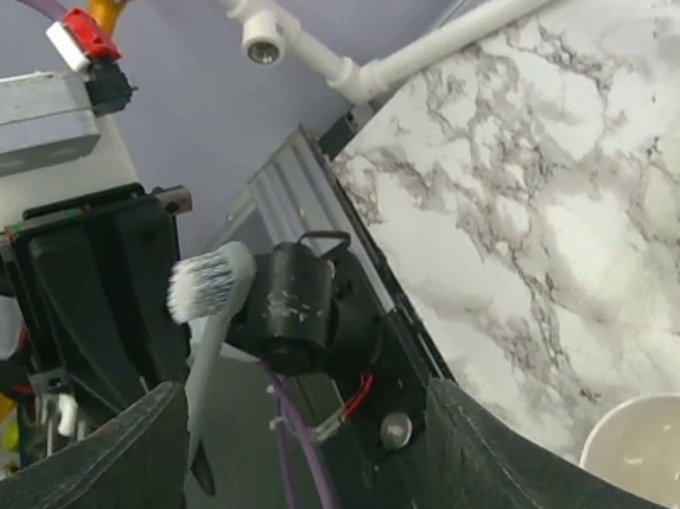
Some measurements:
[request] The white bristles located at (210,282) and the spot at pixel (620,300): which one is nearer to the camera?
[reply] The white bristles located at (210,282).
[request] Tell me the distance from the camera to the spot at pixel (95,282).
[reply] 25.9 cm.
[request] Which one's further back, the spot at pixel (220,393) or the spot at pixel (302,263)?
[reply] The spot at pixel (220,393).
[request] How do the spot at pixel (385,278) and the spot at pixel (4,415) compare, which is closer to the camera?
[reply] The spot at pixel (385,278).
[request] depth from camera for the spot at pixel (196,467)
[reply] 26.9 cm.
